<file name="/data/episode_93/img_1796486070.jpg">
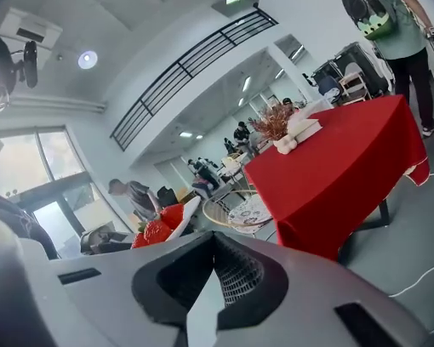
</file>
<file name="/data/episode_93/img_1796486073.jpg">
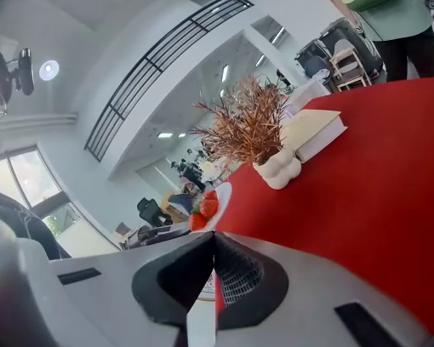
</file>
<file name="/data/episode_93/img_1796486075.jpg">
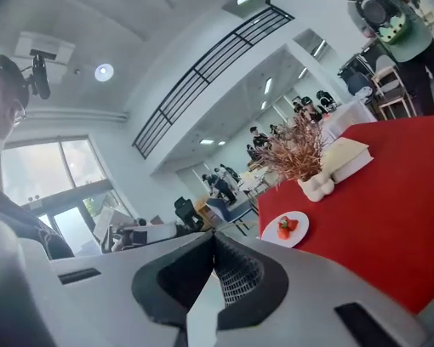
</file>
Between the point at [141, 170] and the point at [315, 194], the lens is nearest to the point at [315, 194].
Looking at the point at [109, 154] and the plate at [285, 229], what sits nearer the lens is the plate at [285, 229].
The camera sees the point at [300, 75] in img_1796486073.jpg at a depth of 2.2 metres.
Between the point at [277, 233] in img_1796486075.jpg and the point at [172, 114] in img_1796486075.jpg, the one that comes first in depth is the point at [277, 233] in img_1796486075.jpg.
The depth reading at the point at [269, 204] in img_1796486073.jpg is 0.3 metres.
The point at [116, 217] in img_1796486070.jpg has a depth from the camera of 2.6 metres.
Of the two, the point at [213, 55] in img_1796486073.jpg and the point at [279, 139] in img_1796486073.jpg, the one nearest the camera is the point at [279, 139] in img_1796486073.jpg.
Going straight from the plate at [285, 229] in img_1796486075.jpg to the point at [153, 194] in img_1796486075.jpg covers 3.8 metres.
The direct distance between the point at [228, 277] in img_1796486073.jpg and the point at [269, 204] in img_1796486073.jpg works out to 0.2 metres.
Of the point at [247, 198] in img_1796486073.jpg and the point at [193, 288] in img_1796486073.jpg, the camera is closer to the point at [193, 288] in img_1796486073.jpg.
